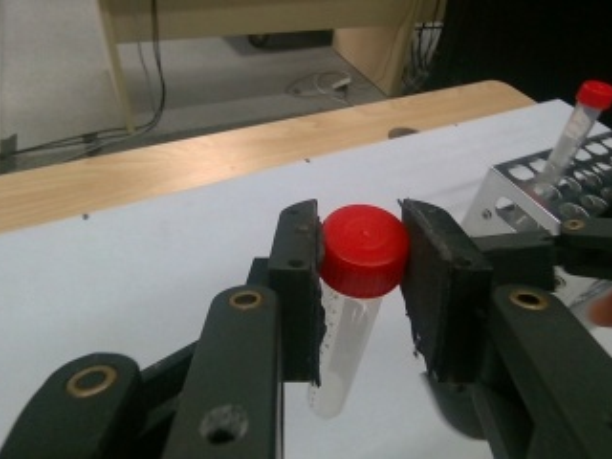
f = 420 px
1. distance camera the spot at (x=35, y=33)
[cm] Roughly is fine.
It's about 212cm away.
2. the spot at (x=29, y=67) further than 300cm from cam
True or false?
False
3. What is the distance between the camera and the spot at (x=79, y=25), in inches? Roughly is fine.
It's roughly 88in from the lens.
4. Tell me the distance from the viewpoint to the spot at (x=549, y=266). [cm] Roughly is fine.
14cm.
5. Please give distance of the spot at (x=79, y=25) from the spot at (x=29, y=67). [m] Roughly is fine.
It comes to 0.52m.
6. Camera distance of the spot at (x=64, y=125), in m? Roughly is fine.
I'd estimate 1.59m.
